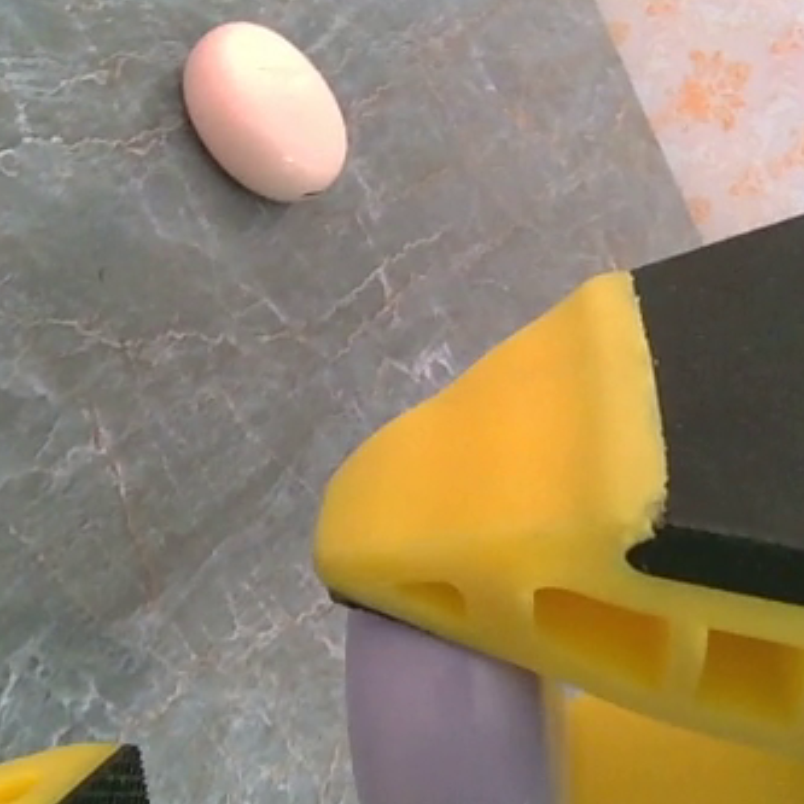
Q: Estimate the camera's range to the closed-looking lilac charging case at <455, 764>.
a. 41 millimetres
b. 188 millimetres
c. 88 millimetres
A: c
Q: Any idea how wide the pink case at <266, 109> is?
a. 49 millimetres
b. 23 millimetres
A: a
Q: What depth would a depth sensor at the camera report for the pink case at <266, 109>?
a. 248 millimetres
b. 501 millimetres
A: a
